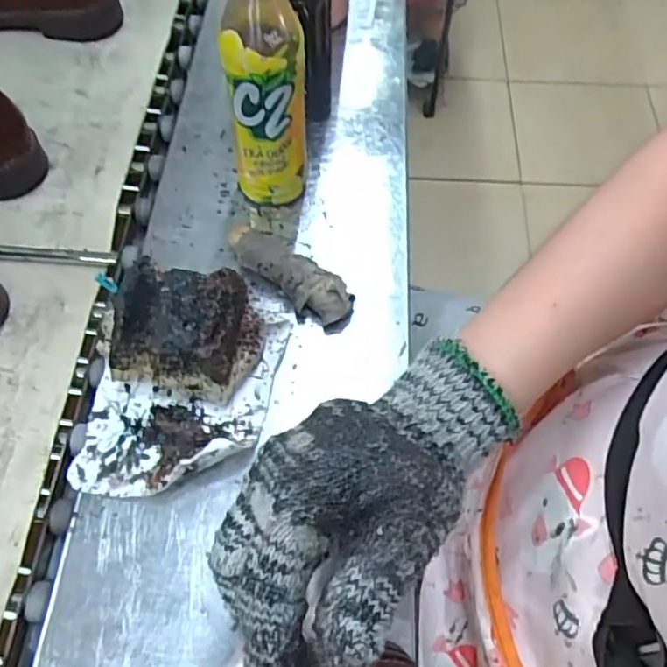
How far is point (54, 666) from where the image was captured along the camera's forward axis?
370 millimetres

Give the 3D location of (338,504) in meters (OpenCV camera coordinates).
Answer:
(0.002, 0.066, 0.238)

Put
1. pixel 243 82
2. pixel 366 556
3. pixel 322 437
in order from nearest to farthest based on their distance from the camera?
pixel 366 556, pixel 322 437, pixel 243 82

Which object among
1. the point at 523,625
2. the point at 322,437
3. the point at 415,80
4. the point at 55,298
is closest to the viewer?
the point at 322,437

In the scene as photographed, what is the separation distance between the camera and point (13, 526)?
17.21 inches

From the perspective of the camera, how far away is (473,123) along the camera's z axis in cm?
166.4

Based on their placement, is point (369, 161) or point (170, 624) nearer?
point (170, 624)

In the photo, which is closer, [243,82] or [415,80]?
[243,82]

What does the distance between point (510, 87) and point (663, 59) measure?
425 millimetres

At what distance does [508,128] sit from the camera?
66.55 inches

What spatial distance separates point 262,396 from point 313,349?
5.9cm

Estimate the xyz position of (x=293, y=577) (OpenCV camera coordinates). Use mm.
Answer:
(-15, 92, 233)

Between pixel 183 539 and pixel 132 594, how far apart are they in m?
0.044

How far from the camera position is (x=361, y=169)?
23.01 inches

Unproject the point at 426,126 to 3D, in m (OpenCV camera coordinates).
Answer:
(0.246, -0.546, 1.622)

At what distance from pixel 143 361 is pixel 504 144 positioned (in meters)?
1.505

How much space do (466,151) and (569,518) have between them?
1.490 metres

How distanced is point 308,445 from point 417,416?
52 millimetres

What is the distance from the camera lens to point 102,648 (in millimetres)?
376

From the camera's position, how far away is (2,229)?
0.570 meters

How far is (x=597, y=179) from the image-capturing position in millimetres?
1527

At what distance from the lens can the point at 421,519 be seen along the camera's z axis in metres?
0.240

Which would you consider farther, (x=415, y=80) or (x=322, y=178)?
(x=415, y=80)
